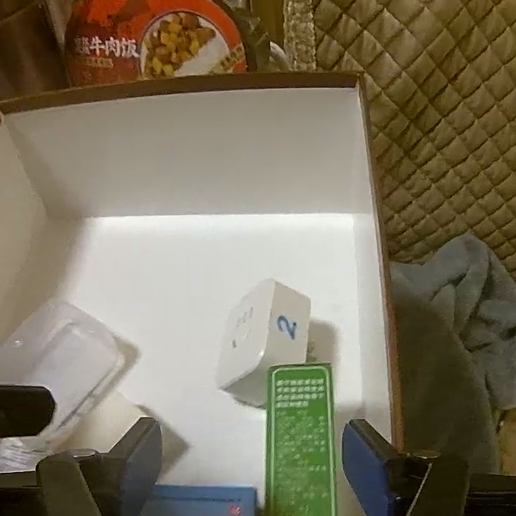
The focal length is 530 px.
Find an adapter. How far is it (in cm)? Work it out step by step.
Location: (265, 334)
Edges: (250, 405), (281, 283)
Size in pixels = √((281 − 250)² + (405 − 283)²) = 126 px
Actual size ≈ 6.7 cm
Depth = focal length × actual size / size in pixels = 530 × 6.7 / 126 = 28.2 cm
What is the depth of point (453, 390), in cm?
49.4
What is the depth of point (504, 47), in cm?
45.0
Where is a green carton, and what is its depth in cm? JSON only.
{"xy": [300, 451], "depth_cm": 21.8}
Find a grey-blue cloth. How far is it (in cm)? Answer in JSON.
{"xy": [474, 309], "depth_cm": 55.4}
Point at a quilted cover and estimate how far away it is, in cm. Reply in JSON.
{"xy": [467, 61], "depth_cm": 46.7}
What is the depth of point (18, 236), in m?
0.35
